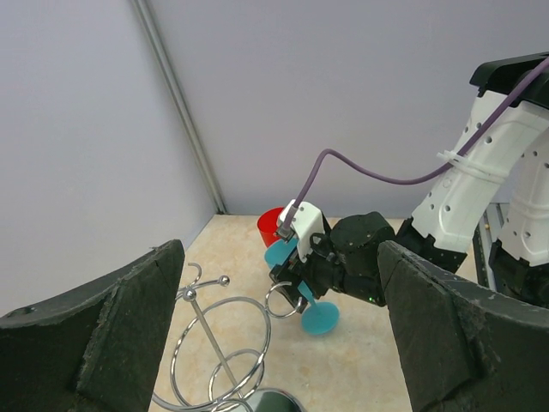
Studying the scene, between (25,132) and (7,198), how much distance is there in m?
0.118

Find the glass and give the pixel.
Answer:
(320,318)

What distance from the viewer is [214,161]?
1.010 metres

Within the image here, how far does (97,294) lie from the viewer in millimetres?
88

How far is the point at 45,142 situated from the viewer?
1.992ft

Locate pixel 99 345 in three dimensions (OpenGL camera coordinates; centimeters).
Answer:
(-4.5, -3.5, -8.3)

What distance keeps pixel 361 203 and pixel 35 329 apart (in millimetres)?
895

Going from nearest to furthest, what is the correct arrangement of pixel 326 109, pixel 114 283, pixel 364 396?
pixel 114 283 → pixel 364 396 → pixel 326 109

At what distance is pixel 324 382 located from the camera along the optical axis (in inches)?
21.19

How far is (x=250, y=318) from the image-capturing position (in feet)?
2.230

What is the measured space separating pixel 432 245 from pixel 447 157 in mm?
105

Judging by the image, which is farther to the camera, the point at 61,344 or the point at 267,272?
the point at 267,272

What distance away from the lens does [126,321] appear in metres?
0.097

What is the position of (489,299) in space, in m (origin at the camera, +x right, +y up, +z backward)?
(0.052, -0.023, -0.083)

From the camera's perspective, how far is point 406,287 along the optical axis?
0.116 m

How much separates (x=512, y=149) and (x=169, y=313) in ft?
1.226

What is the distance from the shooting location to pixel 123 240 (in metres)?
0.766

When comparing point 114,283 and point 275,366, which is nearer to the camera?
point 114,283
